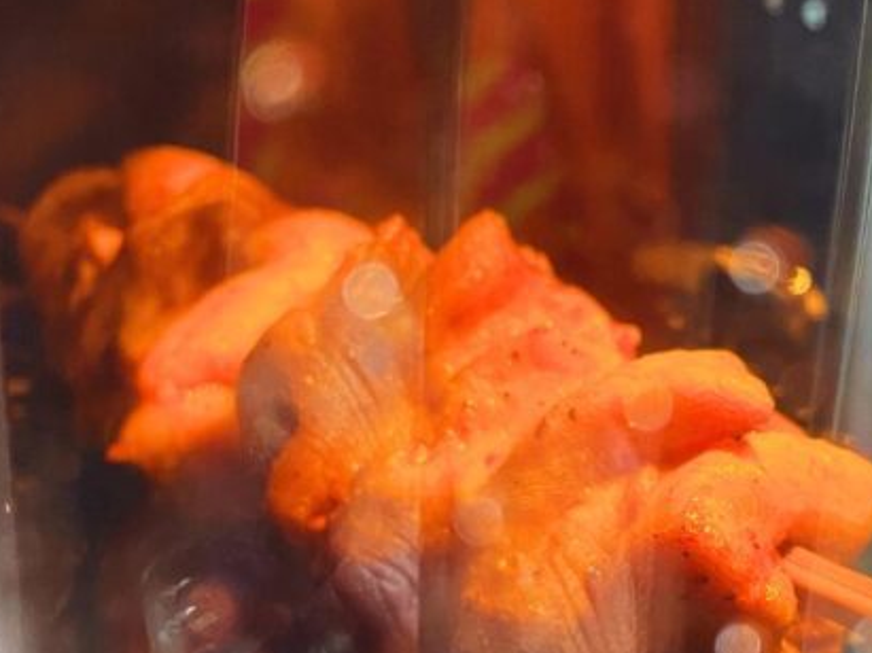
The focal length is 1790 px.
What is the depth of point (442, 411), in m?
0.230
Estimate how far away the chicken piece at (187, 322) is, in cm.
25.9
